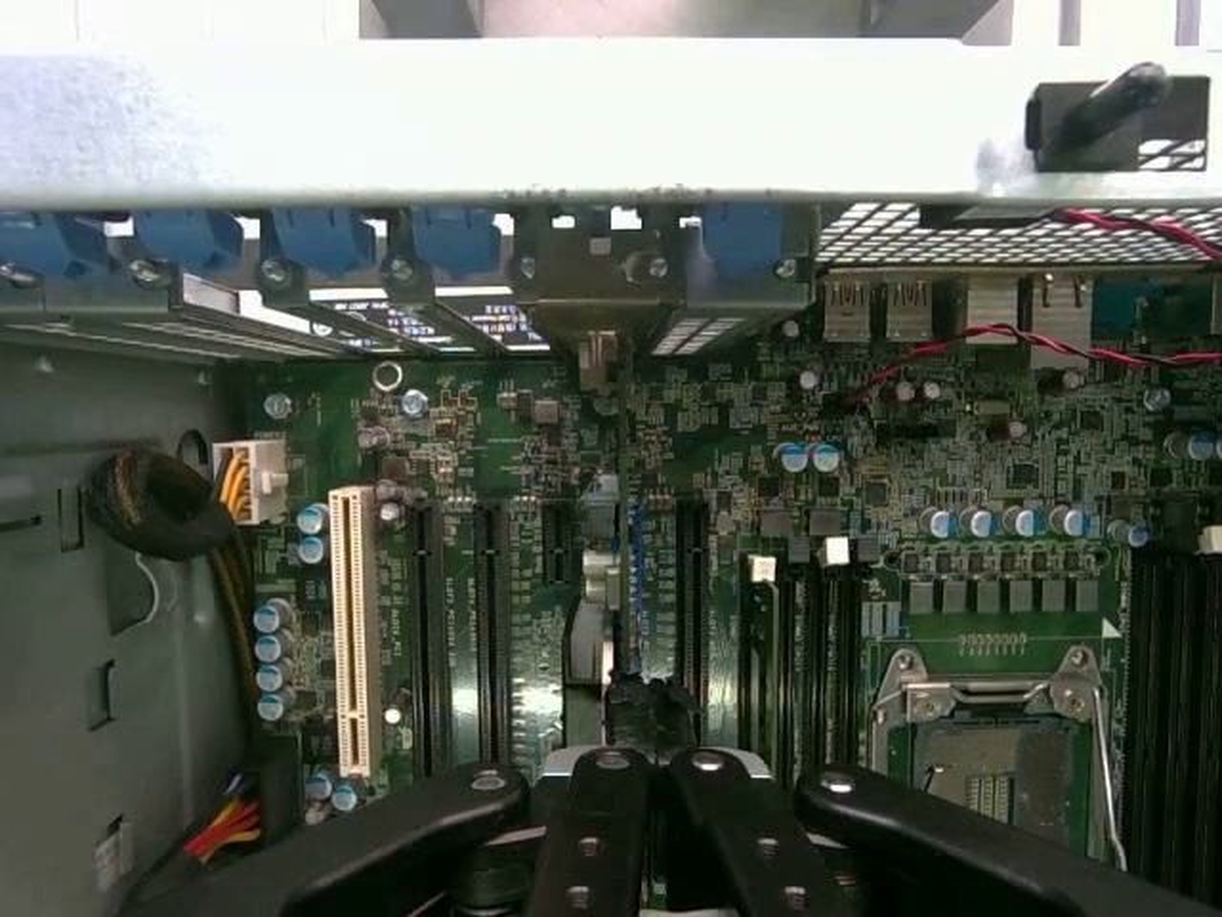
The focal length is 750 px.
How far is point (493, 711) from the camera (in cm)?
23.5
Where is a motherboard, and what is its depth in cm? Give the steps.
Location: (898, 574)
Edge pixels: (256, 570), (1161, 570)
Span in pixels = 1161 - 256 = 905 px
Real span: about 28.2 cm
Depth = focal length * real span / span in pixels = 750 * 28.2 / 905 = 23.4 cm
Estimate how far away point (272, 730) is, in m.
0.230
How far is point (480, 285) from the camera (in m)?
0.119
